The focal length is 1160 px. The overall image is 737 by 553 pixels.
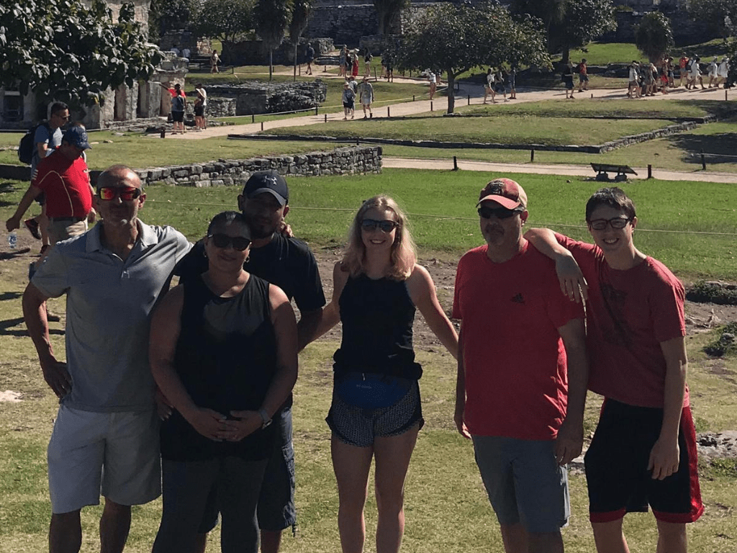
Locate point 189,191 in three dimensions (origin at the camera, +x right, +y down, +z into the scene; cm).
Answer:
(-314, -150, 2044)

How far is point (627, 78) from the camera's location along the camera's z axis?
165 ft

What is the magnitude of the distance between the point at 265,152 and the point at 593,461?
2035 cm

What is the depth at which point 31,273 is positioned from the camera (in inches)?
385

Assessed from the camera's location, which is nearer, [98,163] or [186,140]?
[98,163]

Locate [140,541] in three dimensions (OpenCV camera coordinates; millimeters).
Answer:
(-1166, 1358, 5957)

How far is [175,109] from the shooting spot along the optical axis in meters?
33.2

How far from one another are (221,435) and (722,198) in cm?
1870

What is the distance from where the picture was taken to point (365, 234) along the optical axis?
207 inches

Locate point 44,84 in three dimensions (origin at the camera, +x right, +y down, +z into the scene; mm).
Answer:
(-5065, -2996, 18172)

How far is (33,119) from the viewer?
34.3 metres

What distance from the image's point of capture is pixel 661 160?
2981 centimetres

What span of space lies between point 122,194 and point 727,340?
769cm

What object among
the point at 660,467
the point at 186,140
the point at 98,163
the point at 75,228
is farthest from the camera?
the point at 186,140

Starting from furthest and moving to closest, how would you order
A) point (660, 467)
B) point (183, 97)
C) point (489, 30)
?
point (489, 30)
point (183, 97)
point (660, 467)

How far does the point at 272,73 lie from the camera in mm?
53344

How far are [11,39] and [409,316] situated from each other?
546 inches

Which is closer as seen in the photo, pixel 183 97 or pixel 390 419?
pixel 390 419

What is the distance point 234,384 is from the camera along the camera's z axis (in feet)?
15.8

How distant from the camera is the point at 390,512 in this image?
5.33 meters

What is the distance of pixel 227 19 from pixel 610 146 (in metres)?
31.5

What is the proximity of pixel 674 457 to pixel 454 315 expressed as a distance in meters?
1.17

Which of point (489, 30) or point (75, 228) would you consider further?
point (489, 30)
